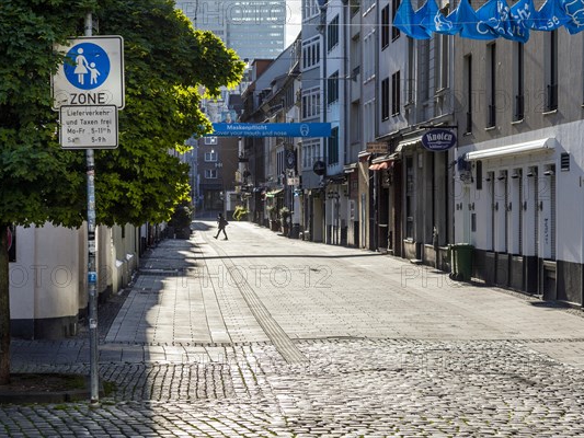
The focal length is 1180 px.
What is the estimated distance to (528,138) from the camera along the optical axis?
25246 millimetres

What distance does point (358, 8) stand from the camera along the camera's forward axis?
53257 mm

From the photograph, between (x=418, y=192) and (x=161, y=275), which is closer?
(x=161, y=275)

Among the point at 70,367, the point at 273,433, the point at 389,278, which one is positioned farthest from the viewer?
the point at 389,278

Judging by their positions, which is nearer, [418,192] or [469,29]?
[469,29]

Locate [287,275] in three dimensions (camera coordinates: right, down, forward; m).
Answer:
(-0.12, 1.54, 32.16)

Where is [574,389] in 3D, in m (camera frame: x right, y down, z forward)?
(2.94, 1.77, 12.25)

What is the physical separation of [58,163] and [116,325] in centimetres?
804

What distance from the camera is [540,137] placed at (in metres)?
24.3

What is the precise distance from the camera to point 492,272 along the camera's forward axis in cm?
2831

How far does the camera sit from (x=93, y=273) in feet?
37.0

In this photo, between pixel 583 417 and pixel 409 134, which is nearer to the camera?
pixel 583 417

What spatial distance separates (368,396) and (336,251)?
3707 cm

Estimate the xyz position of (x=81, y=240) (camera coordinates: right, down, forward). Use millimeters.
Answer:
(-3418, 347, 19101)

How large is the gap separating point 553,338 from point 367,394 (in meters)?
6.29

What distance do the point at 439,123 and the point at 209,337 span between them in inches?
692

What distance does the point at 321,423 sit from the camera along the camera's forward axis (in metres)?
9.96

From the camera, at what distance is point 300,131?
57.8m

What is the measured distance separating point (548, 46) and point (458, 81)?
7.88 m

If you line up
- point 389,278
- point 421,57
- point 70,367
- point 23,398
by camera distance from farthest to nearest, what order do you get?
point 421,57 > point 389,278 > point 70,367 > point 23,398

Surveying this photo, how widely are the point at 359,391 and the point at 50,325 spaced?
21.5 feet

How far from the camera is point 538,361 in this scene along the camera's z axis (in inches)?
572

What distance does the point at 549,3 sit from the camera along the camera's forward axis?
18.2 m
